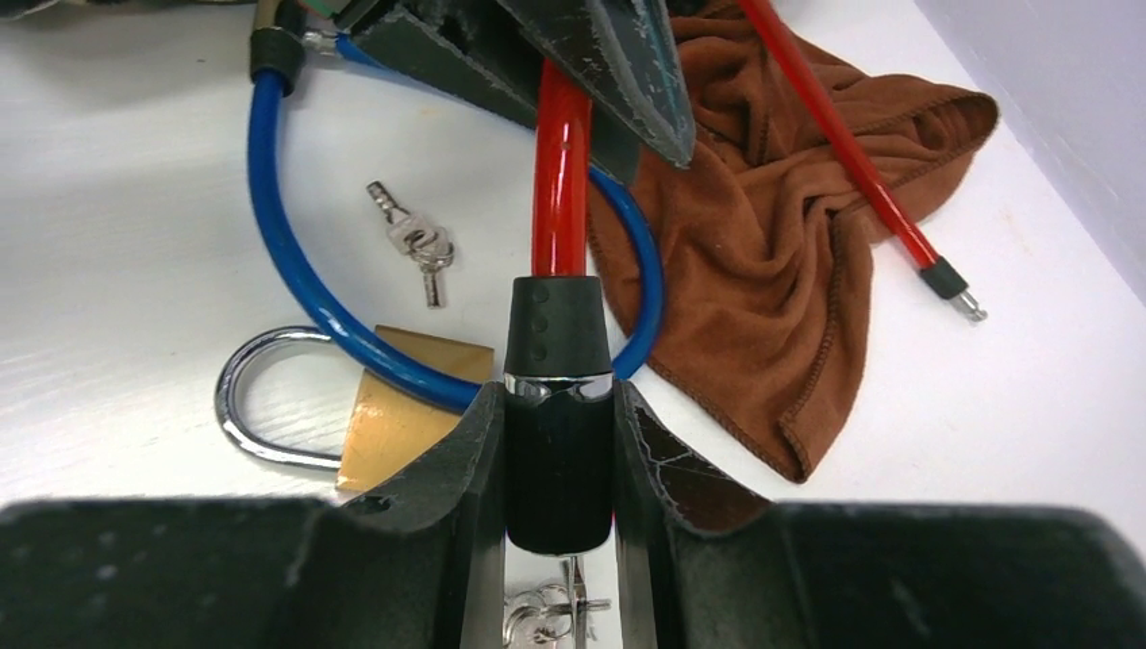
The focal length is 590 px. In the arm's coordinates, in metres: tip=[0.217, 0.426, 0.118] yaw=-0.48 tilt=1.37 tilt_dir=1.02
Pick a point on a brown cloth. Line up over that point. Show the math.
Brown cloth: pixel (761, 217)
Where the gripper would land: (563, 392)
Offset right in the image ≈ 0.148 m
Offset up in the image ≈ 0.156 m
Image right, in the arm's axes = (cos(yaw), sin(yaw)) = (cos(-0.48), sin(-0.48)) = (0.887, -0.462)
Image up, in the arm's axes = (-sin(yaw), cos(yaw)) = (0.462, 0.887)
Move = offset right * image right + offset up * image up = 0.148 * (0.887, -0.462) + 0.156 * (0.462, 0.887) = (0.203, 0.070) m
Goal = tip + move = (0.217, 0.426) + (0.203, 0.070) = (0.420, 0.496) m
Distance to move = sqrt(0.203^2 + 0.070^2) = 0.215 m
Already lined up (within 0.02 m)? 0.215 >= 0.02, so no
